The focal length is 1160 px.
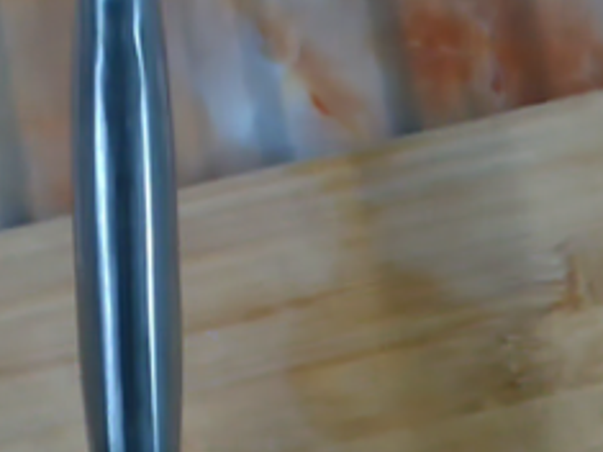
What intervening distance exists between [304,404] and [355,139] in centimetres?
8.1

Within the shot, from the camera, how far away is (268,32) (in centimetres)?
35.2

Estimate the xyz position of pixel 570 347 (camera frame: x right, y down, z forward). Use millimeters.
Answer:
(73, 33, 334)

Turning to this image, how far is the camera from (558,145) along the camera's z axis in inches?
13.39

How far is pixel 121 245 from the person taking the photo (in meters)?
0.149

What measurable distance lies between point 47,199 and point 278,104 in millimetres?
75

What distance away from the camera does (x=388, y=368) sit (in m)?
0.329

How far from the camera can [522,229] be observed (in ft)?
1.104

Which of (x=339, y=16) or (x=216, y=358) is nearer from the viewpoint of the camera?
(x=216, y=358)

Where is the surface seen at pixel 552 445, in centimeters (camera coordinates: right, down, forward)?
(6.7, 5.9, 33.1)

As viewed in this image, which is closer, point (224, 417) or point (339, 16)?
point (224, 417)

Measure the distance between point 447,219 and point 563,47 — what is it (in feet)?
0.226

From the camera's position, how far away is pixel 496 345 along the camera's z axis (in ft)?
1.090

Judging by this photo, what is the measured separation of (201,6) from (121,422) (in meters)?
0.224

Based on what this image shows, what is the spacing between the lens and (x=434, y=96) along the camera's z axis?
0.355m

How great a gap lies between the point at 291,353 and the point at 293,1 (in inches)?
4.22

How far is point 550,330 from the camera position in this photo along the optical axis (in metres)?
0.334

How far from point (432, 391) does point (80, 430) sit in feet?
0.320

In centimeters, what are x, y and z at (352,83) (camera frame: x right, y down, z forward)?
(1.5, -4.3, 35.3)

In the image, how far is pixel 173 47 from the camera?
34.9cm
